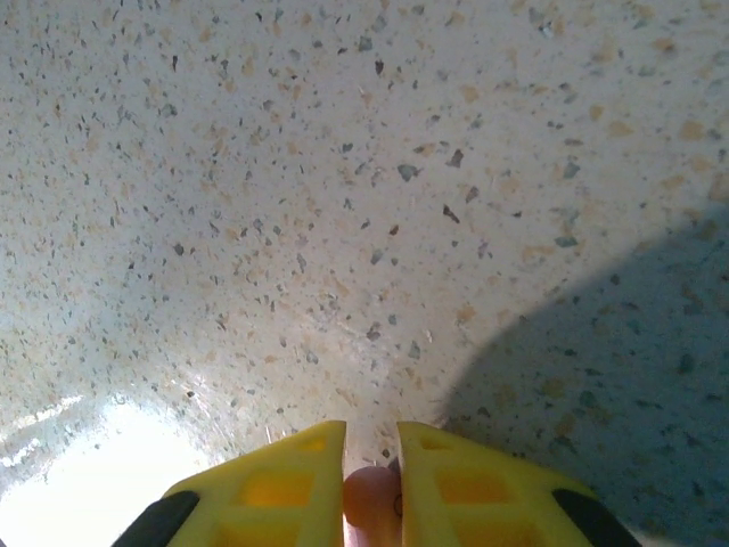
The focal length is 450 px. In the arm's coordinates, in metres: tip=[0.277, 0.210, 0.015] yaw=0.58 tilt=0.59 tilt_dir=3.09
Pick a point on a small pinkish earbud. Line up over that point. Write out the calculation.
Small pinkish earbud: at (370, 504)
Going straight down, the gripper lands at: (386, 431)
Gap right in the image ≈ 0.002 m
Gap up in the image ≈ -0.010 m
Image right, in the arm's axes = (cos(yaw), sin(yaw)) = (cos(0.58), sin(0.58)) = (0.836, 0.548)
Image up, in the arm's axes = (-sin(yaw), cos(yaw)) = (-0.548, 0.836)
Move = gap right × image right + gap up × image up = 0.002 × (0.836, 0.548) + (-0.010) × (-0.548, 0.836) = (0.007, -0.007) m
Target = tip + move = (0.277, 0.210) + (0.007, -0.007) = (0.284, 0.203) m
Distance to move = √(0.007² + (-0.007)²) = 0.010 m
Lined up before moving (within 0.02 m)? 0.010 < 0.02, so yes
